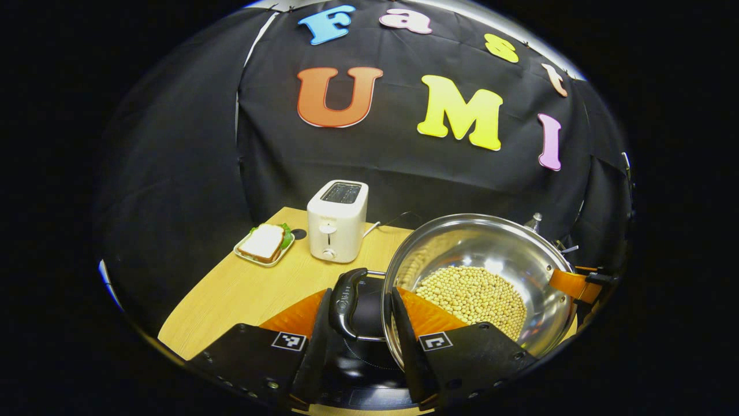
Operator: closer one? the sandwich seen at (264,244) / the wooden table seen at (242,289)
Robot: wooden table
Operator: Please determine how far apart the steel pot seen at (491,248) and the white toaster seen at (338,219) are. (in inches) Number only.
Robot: 11.3
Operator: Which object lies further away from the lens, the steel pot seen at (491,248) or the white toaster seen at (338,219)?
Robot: white toaster
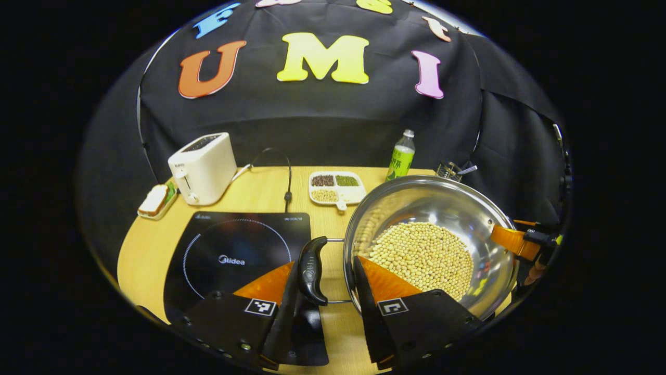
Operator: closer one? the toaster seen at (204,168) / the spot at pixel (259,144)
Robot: toaster seen at (204,168)
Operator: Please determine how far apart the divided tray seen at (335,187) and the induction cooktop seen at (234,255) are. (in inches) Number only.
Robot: 12.1
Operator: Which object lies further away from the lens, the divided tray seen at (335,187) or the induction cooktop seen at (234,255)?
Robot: divided tray
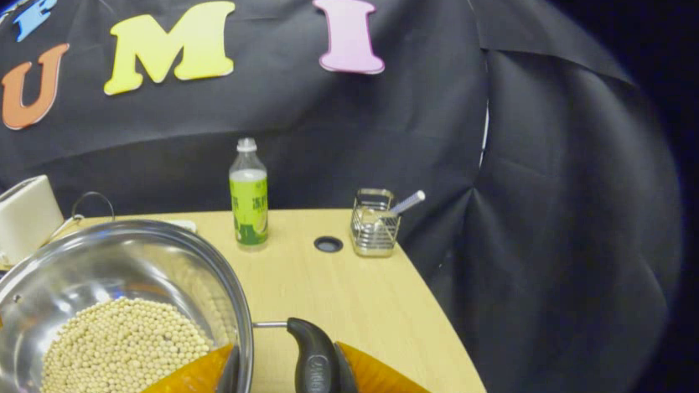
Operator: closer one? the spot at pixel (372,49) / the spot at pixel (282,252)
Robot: spot at pixel (282,252)
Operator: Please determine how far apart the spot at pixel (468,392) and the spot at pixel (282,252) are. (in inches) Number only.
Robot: 15.6
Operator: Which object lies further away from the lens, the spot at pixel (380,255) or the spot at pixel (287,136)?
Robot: spot at pixel (287,136)
